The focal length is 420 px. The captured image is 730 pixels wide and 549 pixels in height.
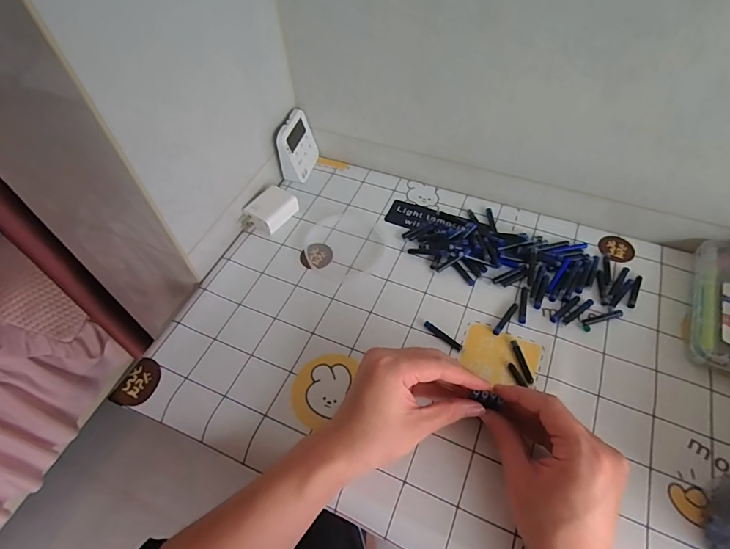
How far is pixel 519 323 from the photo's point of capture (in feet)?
1.50

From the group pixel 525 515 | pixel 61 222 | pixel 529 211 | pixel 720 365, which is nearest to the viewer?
pixel 525 515

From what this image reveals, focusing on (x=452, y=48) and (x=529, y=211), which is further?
(x=529, y=211)

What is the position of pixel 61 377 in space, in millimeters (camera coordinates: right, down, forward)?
(-664, 225, 911)

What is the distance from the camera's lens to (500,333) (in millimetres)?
449

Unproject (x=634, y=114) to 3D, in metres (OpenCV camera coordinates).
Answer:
(0.268, -0.159, 0.414)

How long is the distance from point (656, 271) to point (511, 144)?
22.7 centimetres

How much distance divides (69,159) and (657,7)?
3.056 feet

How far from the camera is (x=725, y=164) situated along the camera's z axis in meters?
0.42

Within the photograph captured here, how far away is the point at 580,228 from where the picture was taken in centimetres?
53.6

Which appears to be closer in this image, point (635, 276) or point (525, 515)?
point (525, 515)

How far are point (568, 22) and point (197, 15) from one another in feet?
1.14

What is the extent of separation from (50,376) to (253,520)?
2.666 ft

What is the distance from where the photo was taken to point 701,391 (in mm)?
408

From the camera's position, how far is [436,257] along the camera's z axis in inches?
20.10

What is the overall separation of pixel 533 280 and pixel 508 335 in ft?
0.26

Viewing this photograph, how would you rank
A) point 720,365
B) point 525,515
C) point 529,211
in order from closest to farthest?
point 525,515
point 720,365
point 529,211

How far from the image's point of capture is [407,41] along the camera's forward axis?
471mm

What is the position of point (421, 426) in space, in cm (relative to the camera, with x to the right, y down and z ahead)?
(4.7, 12.6, 34.8)

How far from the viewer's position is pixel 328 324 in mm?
466

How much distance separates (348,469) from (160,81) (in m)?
0.38

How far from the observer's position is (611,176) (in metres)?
0.47

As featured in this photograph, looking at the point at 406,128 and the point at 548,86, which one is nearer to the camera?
the point at 548,86
